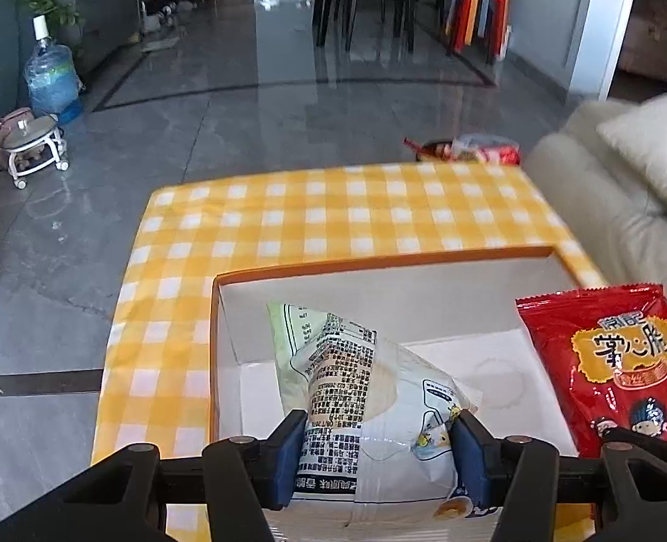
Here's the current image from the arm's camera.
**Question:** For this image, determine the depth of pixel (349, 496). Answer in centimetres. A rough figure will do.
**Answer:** 11 cm

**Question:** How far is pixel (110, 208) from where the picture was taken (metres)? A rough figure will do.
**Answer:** 1.36 m

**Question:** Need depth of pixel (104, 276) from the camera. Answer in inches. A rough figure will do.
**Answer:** 44 in

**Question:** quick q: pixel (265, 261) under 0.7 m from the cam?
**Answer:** Yes

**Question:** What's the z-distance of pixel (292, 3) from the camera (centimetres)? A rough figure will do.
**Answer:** 380 cm

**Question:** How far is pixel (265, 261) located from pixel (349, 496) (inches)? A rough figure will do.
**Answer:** 17 in

